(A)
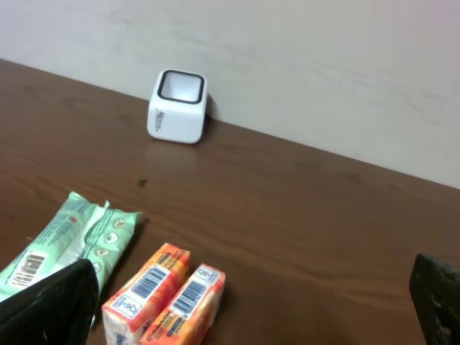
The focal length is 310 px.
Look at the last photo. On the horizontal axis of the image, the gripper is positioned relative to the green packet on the right.
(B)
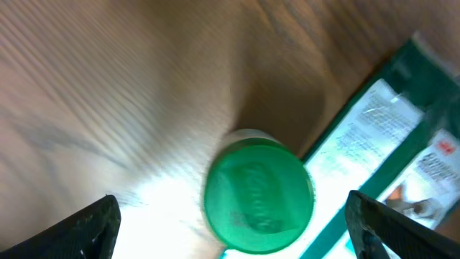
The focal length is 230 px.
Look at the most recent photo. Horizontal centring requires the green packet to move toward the left.
